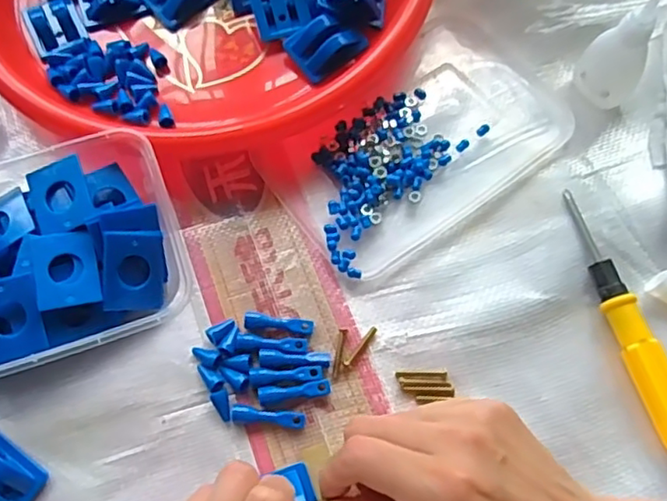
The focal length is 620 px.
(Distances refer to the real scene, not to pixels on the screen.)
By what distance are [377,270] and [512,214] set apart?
8.3cm

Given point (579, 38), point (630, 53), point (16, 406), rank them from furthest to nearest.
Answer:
point (579, 38) → point (630, 53) → point (16, 406)

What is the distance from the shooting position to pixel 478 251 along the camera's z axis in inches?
14.10

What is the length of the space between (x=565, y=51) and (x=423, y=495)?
286 millimetres

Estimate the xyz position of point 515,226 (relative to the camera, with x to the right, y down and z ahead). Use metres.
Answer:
(0.101, -0.013, 0.363)

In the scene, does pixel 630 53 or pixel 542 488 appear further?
pixel 630 53

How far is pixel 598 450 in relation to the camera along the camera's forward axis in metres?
0.323

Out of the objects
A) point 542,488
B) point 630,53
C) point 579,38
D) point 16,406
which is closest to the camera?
point 542,488

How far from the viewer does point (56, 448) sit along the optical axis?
311 millimetres

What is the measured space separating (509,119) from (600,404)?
0.169m

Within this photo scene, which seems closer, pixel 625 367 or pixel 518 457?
pixel 518 457

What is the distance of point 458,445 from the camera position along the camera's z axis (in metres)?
0.258

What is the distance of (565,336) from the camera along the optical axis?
1.126ft

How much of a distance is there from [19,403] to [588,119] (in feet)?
1.191

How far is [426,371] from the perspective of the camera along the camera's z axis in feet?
1.079

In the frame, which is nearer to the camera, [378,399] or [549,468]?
[549,468]

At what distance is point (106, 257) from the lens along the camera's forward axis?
318mm

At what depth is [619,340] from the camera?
33.7 cm

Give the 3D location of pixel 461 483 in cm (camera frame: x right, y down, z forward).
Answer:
(4.9, 9.0, 24.5)

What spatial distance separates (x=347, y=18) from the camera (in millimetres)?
392

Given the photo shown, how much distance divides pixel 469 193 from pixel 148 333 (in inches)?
7.85

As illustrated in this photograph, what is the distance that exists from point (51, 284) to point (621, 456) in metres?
0.301

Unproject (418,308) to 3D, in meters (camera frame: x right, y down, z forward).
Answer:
(0.045, 0.032, 0.346)
